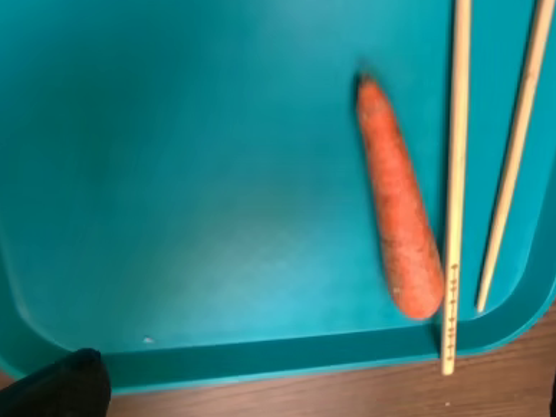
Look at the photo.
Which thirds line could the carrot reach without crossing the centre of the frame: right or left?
right
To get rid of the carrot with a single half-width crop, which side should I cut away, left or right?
right
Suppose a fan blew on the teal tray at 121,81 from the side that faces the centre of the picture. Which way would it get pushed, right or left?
left
